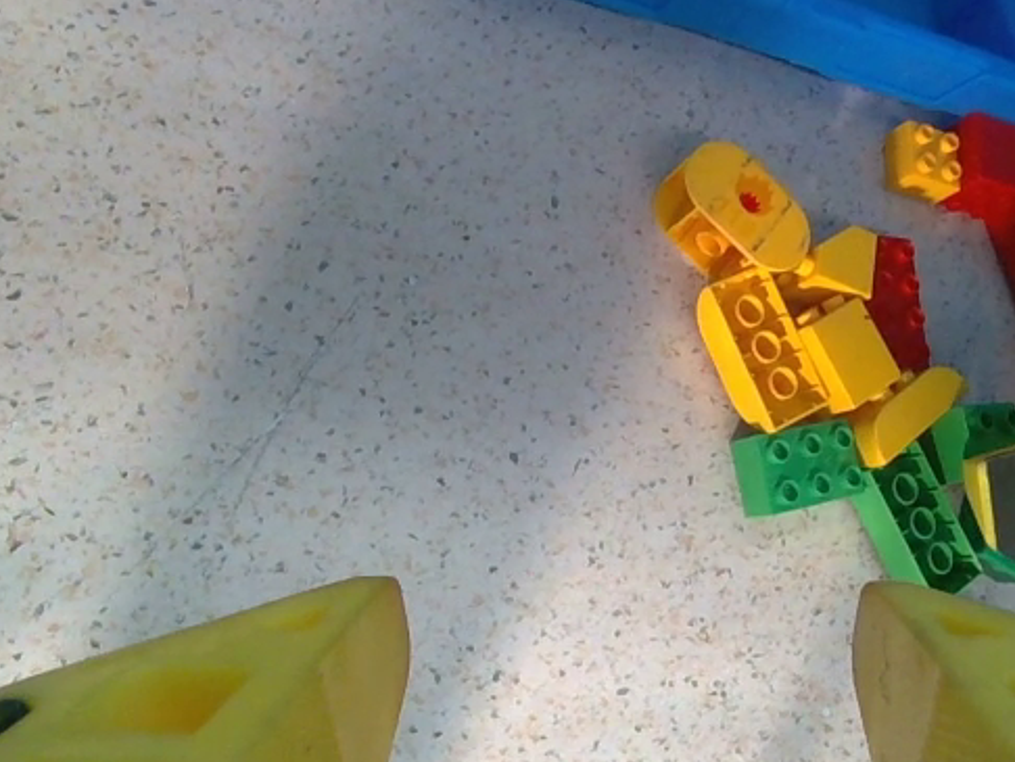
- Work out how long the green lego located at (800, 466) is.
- Around 2.0in.
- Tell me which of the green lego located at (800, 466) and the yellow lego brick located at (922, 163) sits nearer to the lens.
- The green lego.
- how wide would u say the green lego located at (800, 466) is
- Around 1.2in.
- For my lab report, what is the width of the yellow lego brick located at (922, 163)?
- Around 1.6in.
